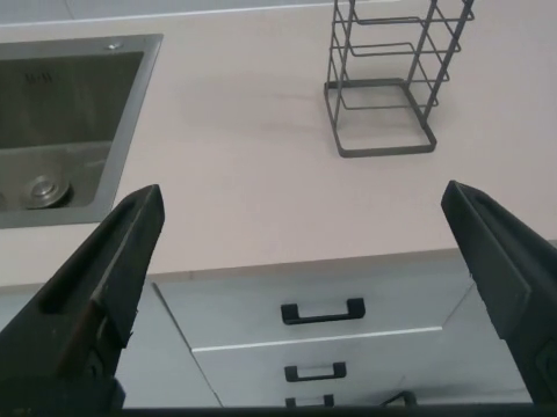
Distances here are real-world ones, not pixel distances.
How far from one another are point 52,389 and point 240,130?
45.6 centimetres

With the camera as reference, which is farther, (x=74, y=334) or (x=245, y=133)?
(x=245, y=133)

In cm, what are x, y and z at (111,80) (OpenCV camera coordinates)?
(-29.8, -22.9, 67.2)

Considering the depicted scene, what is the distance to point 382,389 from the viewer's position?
86.5 cm

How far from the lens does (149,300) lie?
406 mm

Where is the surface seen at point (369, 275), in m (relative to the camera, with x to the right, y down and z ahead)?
(0.100, 0.073, 0.416)

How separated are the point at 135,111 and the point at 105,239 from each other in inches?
18.95

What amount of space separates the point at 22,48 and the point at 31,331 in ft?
2.584

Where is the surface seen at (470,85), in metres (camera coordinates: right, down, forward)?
(0.288, -0.186, 0.568)

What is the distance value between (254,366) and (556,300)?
60.9 cm

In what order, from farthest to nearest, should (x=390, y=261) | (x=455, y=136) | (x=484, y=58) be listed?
1. (x=484, y=58)
2. (x=455, y=136)
3. (x=390, y=261)

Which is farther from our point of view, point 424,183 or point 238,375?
point 238,375

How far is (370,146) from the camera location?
472mm

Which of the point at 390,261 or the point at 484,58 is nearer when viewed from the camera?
the point at 390,261

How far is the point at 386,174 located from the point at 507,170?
0.144 m

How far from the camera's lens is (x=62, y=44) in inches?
26.55

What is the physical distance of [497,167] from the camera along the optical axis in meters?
0.448

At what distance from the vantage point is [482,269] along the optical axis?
10.4 centimetres

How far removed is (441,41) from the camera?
0.670 metres

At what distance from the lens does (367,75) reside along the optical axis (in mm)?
586

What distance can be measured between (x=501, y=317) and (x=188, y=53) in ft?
2.155

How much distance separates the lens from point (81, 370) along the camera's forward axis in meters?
0.072

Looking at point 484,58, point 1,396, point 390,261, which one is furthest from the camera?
point 484,58
